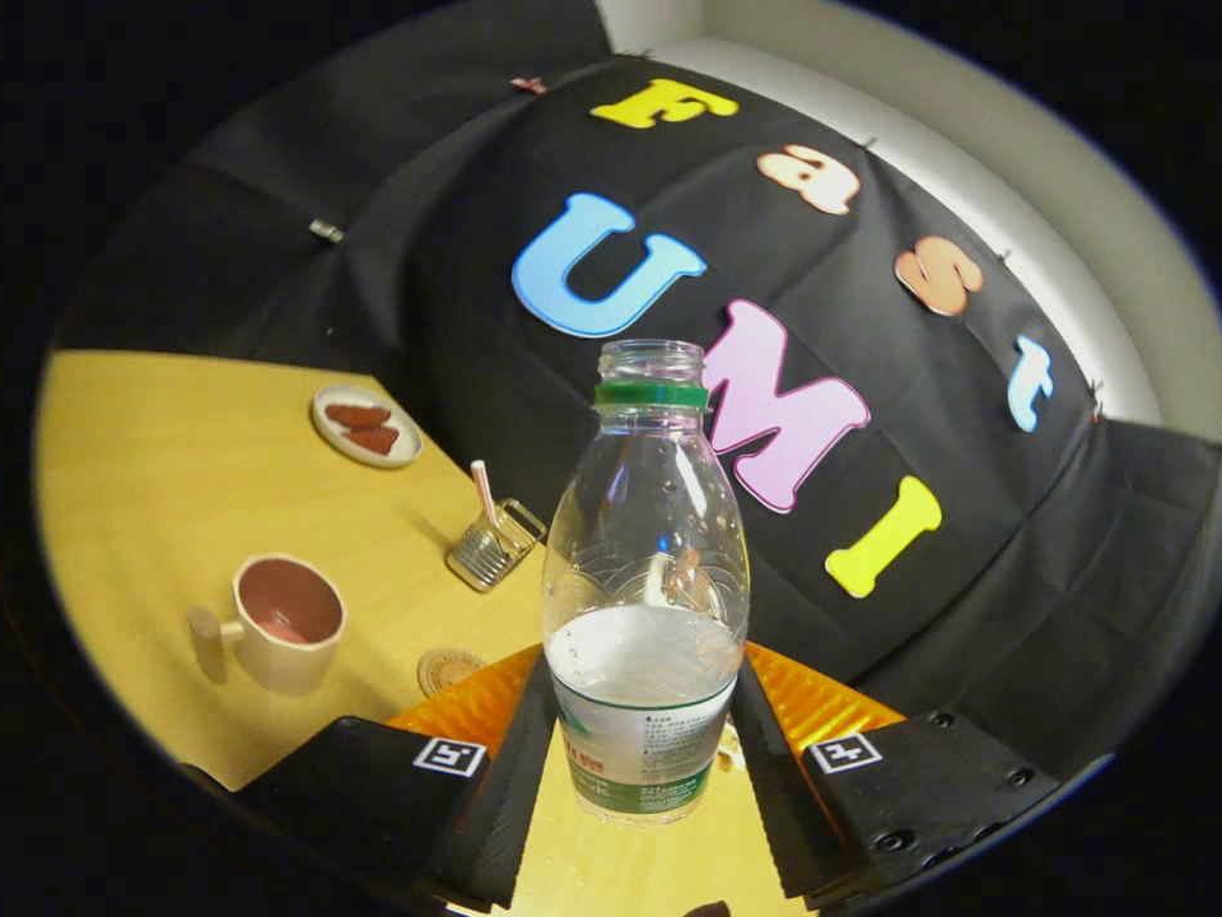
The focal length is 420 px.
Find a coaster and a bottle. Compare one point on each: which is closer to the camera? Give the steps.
Coaster: pixel (446, 664), depth ~ 31.4 cm
Bottle: pixel (643, 615), depth ~ 10.0 cm
Comparison: 10.0 < 31.4
Closer: bottle
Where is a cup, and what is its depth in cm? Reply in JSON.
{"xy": [304, 600], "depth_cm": 19.3}
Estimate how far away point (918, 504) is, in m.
0.733
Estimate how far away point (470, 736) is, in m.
0.076
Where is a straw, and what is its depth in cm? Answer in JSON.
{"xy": [479, 469], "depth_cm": 41.3}
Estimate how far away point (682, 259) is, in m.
0.687
